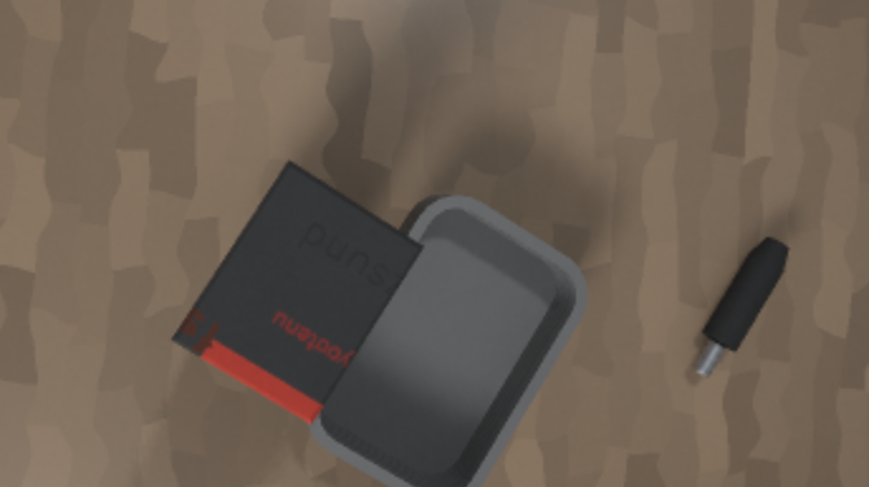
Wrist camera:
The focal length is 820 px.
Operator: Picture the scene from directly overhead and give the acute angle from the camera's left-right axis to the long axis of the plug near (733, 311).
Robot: ~57°
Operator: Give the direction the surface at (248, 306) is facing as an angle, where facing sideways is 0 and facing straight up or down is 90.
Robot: ~90°
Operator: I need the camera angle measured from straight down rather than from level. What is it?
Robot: ~11°
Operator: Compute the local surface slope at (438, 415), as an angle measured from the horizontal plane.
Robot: ~0°
